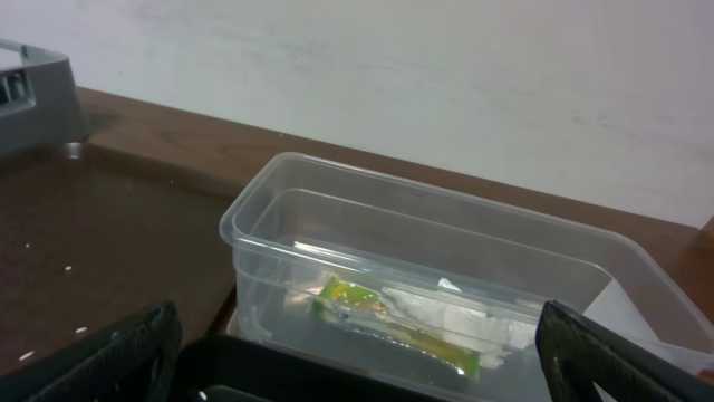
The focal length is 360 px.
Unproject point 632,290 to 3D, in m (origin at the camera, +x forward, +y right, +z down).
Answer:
(0.288, 0.223, 0.074)

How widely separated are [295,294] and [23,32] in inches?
27.85

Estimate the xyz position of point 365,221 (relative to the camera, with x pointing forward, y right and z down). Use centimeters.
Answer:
(34.0, 1.1, 2.1)

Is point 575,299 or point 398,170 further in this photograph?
point 398,170

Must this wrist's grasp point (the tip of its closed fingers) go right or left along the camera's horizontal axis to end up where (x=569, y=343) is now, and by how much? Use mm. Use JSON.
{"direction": "right", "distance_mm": 46}

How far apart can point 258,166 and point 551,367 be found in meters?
0.46

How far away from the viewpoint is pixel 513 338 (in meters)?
0.23

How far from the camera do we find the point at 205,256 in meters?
0.33

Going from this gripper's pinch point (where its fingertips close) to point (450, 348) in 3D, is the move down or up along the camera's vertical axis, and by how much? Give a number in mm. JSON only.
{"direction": "down", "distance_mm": 72}

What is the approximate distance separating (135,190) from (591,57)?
2.022ft

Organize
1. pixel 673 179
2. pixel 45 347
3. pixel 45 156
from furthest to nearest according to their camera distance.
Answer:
1. pixel 673 179
2. pixel 45 156
3. pixel 45 347

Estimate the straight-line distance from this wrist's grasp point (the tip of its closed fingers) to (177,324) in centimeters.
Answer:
4.5

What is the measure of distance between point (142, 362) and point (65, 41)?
2.449 ft

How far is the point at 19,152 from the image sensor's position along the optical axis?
407 mm

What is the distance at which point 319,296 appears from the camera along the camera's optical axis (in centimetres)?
26.4

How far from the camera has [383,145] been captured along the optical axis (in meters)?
0.61

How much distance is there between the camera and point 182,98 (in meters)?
0.62

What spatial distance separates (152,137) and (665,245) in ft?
2.51

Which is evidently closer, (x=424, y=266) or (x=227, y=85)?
(x=424, y=266)

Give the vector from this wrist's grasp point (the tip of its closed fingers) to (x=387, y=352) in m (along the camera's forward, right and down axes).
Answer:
(0.169, 0.025, 0.077)

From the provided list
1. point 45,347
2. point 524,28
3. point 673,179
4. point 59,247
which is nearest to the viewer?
point 45,347

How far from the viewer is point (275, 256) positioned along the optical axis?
0.22 meters

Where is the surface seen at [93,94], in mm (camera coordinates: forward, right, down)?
(606, -441, -177)

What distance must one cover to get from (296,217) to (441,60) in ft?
1.13

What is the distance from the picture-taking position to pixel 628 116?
0.53 m

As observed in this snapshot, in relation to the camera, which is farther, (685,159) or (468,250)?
(685,159)

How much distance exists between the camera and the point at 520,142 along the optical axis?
574 millimetres
